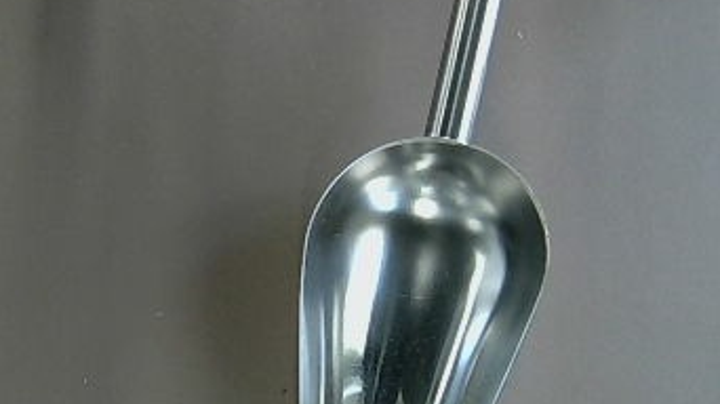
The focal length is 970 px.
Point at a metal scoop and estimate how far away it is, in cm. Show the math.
Location: (424, 257)
Endpoints: (345, 168), (545, 235)
Apparent span = √((545 − 345)² + (235 − 168)²) = 211 px
Real span ≈ 8.2 cm
Distance from the camera = focal length × real span ÷ apparent span = 970 × 8.2 ÷ 211 = 37.7 cm
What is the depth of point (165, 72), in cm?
43.6
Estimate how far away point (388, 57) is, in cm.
43.4
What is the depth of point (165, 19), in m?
0.438
